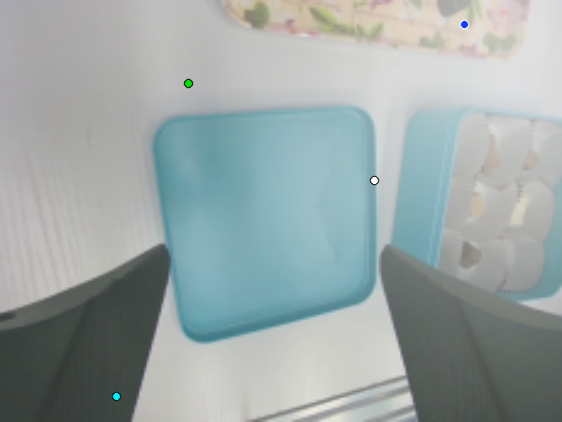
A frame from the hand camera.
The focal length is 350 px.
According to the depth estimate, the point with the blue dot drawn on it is 32 centimeters from the camera.
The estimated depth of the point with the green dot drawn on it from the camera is 25 centimeters.
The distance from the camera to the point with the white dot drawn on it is 32 centimeters.
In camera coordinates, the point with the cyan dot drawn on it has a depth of 10 centimeters.
